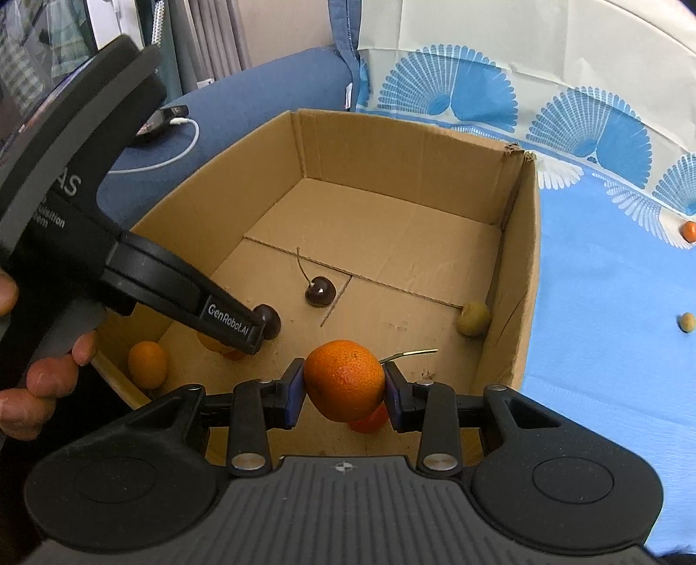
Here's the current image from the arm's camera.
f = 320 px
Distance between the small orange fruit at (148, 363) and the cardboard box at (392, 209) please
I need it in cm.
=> 29.7
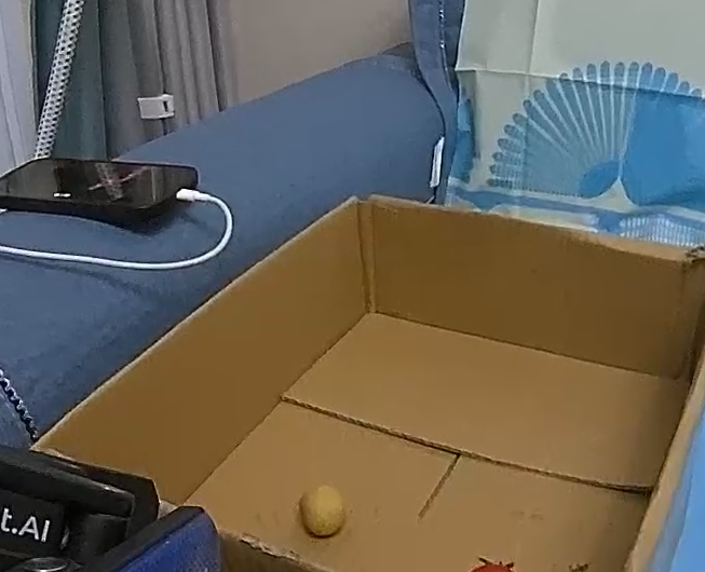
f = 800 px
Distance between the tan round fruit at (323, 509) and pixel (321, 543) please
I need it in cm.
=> 2.1
